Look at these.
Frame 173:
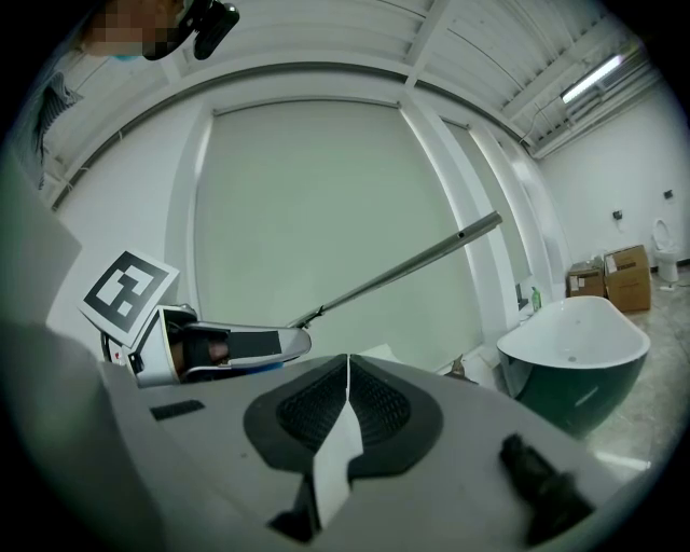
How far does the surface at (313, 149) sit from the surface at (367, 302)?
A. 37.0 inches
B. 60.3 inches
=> A.
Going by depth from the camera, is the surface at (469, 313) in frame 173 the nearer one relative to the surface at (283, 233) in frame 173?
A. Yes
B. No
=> B.
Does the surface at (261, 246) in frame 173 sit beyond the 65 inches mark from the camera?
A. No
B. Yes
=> A.
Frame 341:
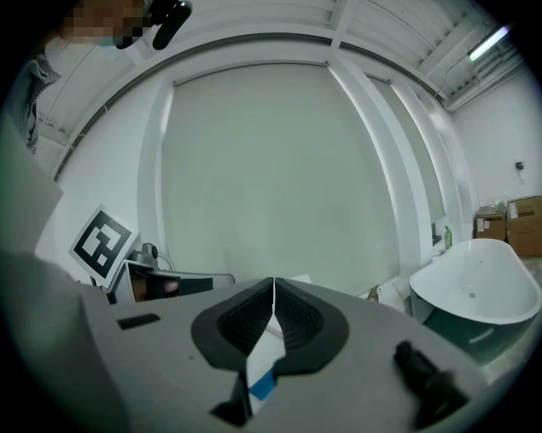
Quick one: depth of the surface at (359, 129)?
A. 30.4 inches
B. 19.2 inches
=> A.
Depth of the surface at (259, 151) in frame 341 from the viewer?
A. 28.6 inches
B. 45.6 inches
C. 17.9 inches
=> A.
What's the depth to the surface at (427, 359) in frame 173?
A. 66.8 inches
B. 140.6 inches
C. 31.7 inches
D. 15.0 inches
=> C.
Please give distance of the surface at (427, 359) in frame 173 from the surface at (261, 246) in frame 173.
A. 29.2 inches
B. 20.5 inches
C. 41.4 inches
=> C.
